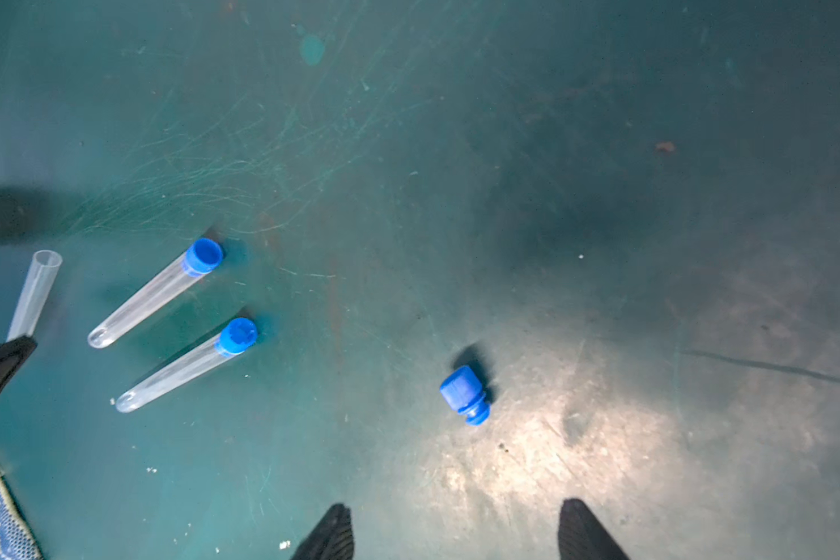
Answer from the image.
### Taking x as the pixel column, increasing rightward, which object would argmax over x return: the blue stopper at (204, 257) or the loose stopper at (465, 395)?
the loose stopper

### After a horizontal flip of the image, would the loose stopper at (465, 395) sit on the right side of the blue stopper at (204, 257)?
no

